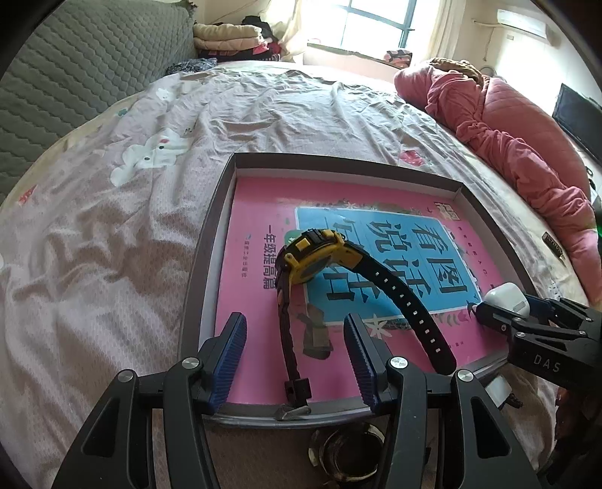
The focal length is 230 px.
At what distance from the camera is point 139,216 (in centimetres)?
17.7

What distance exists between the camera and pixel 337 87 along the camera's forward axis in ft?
1.840

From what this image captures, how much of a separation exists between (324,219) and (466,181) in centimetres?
35.9

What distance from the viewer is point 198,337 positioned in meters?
0.111

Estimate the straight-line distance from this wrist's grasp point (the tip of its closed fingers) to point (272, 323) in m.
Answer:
0.017

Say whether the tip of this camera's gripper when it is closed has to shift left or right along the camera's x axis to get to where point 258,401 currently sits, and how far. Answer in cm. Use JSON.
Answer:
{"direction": "left", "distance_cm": 2.1}

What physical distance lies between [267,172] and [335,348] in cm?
18.3

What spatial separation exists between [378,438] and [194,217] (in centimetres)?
20.7

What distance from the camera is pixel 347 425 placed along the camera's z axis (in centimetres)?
9.4

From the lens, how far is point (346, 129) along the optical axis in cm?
35.8

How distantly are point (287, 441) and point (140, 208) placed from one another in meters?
0.225

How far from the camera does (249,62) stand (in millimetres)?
1046

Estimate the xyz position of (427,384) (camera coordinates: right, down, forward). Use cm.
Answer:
(4.6, 4.5, 6.4)

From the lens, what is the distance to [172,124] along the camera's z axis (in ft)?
1.013

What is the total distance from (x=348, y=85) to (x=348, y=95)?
0.192 m

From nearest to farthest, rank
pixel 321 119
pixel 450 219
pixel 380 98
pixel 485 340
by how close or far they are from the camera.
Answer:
pixel 485 340 → pixel 450 219 → pixel 321 119 → pixel 380 98

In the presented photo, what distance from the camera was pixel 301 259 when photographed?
0.127 meters

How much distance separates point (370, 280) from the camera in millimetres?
151

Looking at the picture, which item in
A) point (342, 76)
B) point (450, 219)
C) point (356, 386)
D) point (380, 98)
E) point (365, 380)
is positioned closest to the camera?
point (365, 380)

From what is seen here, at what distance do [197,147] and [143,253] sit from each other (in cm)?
17.1

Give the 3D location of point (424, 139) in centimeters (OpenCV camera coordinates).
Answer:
(30.5, -28.4, 44.3)

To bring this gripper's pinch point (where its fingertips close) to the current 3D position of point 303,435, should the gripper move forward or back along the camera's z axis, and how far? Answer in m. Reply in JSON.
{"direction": "back", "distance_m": 0.029}

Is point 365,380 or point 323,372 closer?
point 365,380

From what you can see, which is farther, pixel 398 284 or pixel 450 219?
pixel 450 219

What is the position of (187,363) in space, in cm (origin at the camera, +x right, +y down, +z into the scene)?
(-3.9, 3.8, 7.1)

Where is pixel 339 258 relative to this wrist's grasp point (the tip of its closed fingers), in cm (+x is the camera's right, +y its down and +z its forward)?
(2.7, -3.4, 1.6)

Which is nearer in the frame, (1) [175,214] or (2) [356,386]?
(2) [356,386]
